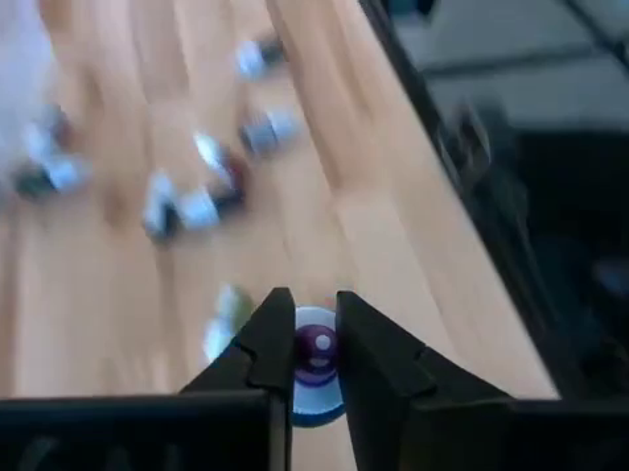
In the depth comparison of the purple-topped bottle near 315,362 and point 543,355, the closer one is the purple-topped bottle near 315,362.
For point 157,260 versus point 91,107, the deeper object is point 91,107.
Along the camera's viewing axis, point 574,375 is 271 mm out.
Looking through the camera, point 534,306 is about 290 mm away.
Measured from the camera, point 464,217 is 322 mm away.
The distance of the purple-topped bottle near 315,362 from point 464,217 is about 254 mm.
Along the camera's viewing axis, point 373,21 is 425 mm out.
